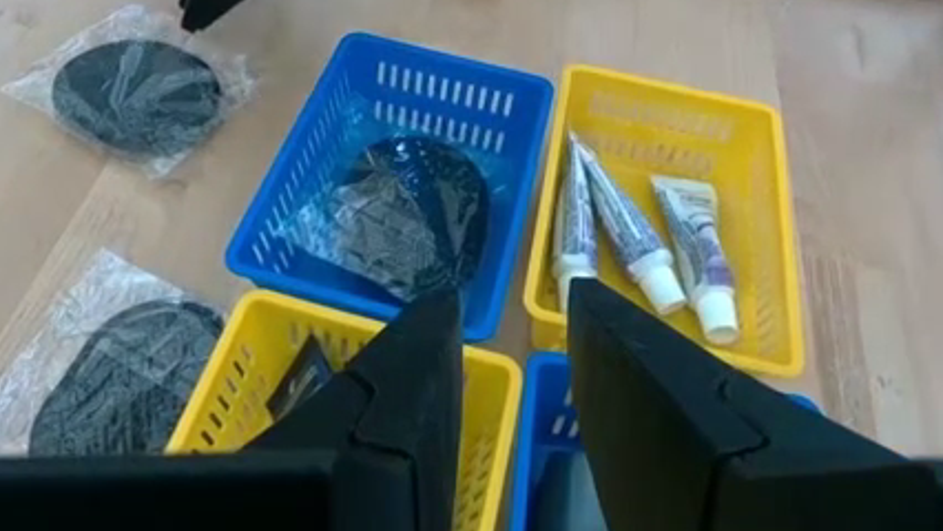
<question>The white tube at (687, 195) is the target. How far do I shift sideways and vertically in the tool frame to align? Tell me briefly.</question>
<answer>Move the gripper 11.7 cm right and 8.3 cm down.</answer>
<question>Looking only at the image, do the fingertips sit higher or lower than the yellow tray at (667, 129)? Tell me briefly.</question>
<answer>The fingertips are lower in the image.</answer>
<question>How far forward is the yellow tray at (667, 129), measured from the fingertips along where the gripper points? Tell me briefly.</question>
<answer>27.1 cm along the approach axis.</answer>
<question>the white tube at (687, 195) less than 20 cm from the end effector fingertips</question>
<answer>no</answer>
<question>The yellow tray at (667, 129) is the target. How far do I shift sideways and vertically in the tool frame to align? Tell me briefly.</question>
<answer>It's 10.8 cm right and 5.1 cm down.</answer>
